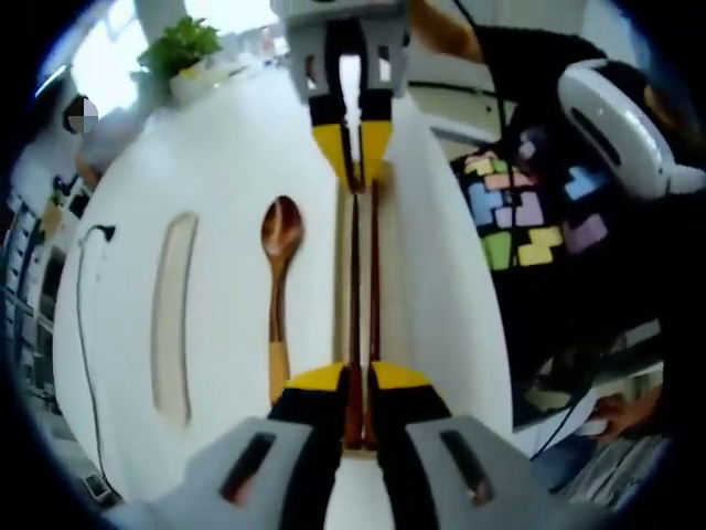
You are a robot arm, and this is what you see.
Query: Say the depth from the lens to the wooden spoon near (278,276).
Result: 176 millimeters
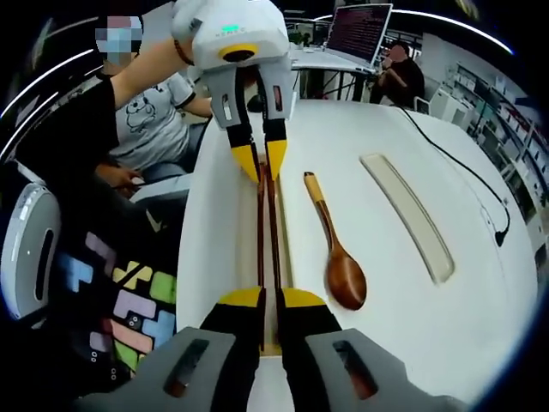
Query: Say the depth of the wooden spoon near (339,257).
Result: 165 millimeters
